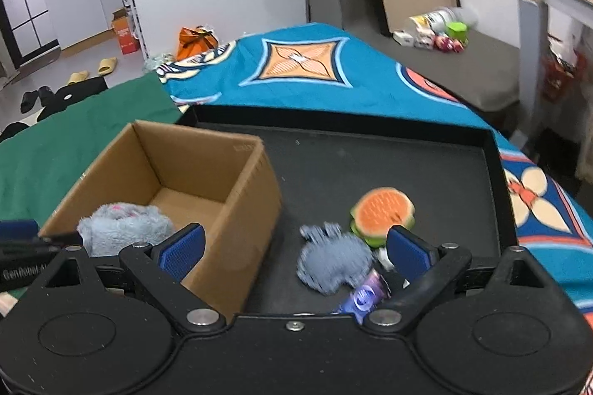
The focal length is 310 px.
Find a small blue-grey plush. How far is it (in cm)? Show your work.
Location: (334, 263)
Opposite edges: (298, 256), (374, 262)
Apparent size = √((374 − 298)² + (262 − 256)²) = 76 px
Actual size ≈ 6.8 cm
Distance = focal length × actual size / apparent size = 310 × 6.8 / 76 = 27.7 cm
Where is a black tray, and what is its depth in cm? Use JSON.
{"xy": [370, 161], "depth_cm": 36.0}
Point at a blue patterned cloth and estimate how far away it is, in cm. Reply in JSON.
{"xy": [307, 66], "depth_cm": 55.5}
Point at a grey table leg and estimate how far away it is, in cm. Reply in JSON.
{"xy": [532, 45], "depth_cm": 35.7}
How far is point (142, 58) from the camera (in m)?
1.76
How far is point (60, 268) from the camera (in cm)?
6.7
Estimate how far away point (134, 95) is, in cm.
54.3
